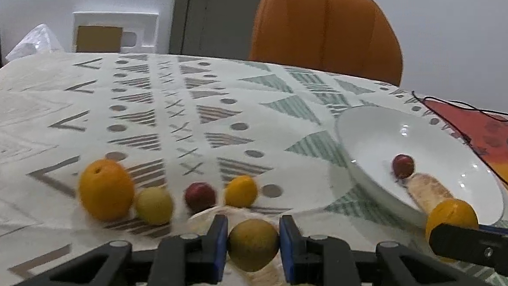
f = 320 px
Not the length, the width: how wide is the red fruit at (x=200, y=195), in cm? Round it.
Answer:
2 centimeters.
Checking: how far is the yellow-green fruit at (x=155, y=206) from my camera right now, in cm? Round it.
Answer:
21 centimeters.
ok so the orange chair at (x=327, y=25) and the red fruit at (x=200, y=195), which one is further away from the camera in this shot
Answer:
The orange chair.
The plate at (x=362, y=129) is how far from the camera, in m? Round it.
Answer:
0.35 meters.
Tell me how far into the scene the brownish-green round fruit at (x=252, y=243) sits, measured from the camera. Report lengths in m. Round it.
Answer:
0.13 meters.
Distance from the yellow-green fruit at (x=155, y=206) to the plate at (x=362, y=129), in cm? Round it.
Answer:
24 centimeters.
